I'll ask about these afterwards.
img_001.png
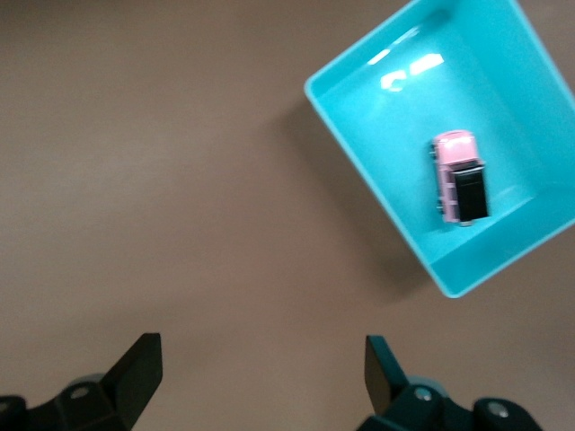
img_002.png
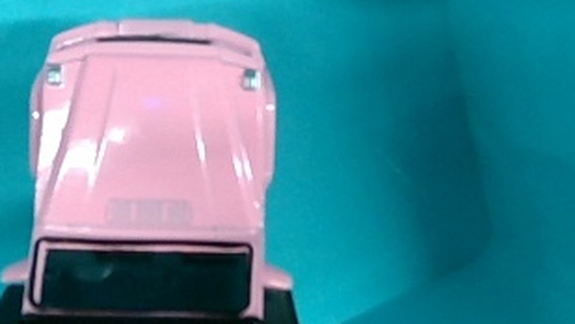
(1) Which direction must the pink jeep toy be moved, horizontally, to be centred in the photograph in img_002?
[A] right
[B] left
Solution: [A] right
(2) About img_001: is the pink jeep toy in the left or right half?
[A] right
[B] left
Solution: [A] right
